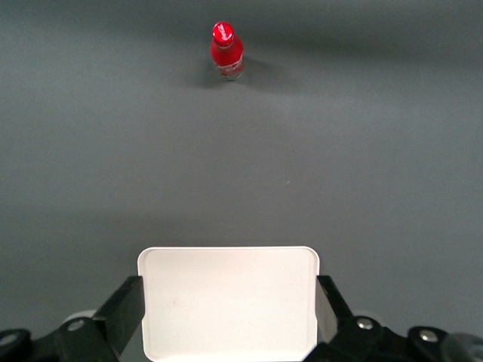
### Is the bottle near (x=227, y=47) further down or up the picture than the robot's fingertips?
In the picture, the bottle near (x=227, y=47) appears further up.

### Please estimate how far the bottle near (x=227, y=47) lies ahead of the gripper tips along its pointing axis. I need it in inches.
10.8 in or so.

